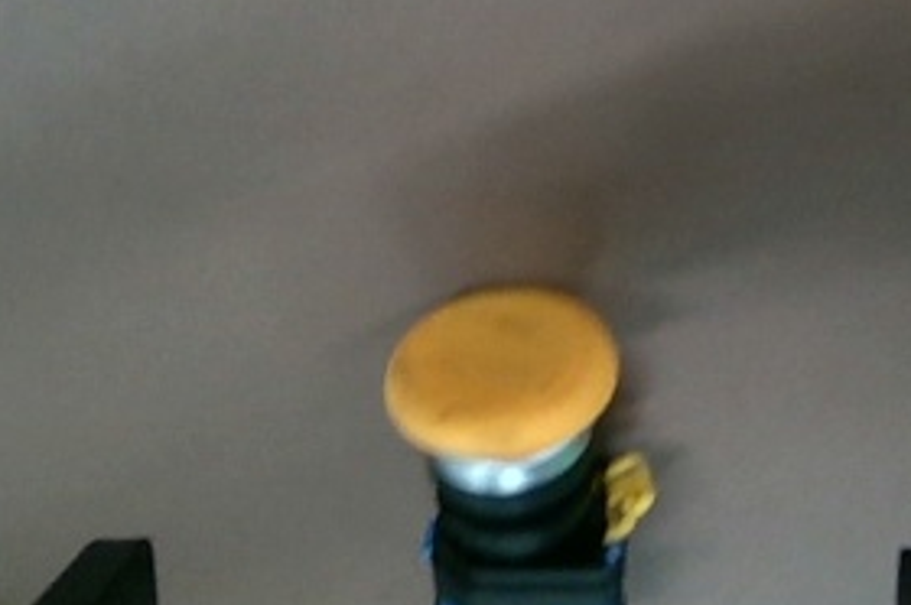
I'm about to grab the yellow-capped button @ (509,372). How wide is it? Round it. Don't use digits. four centimetres
